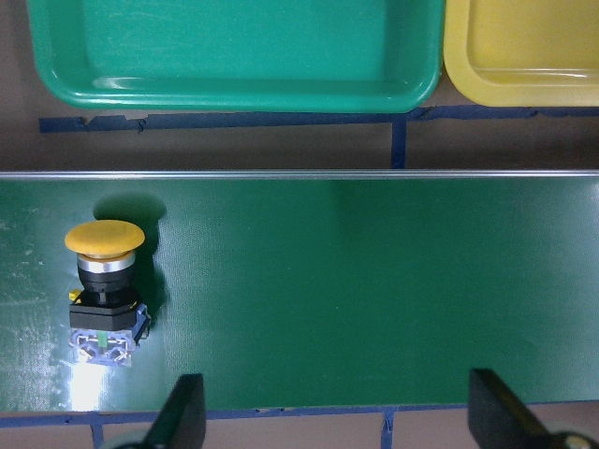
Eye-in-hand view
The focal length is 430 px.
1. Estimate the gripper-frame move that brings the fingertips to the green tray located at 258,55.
41 mm to the left, 159 mm up and 143 mm forward.
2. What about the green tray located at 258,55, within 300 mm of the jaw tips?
Yep.
